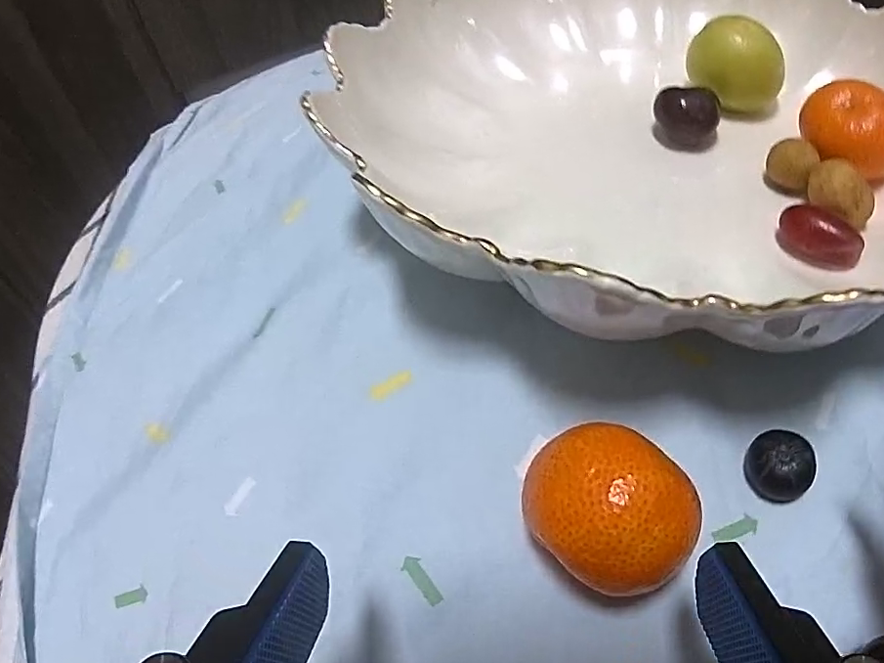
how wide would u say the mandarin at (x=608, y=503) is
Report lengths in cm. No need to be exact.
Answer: About 4 cm, judging by the image.
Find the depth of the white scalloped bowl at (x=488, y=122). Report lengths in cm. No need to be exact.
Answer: It's roughly 26 cm from the lens.
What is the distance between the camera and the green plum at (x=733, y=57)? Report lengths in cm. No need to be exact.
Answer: 23 cm or so.
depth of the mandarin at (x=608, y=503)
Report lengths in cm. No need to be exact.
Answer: It's 13 cm away.
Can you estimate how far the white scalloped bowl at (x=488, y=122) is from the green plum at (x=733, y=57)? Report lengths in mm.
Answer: Approximately 118 mm.
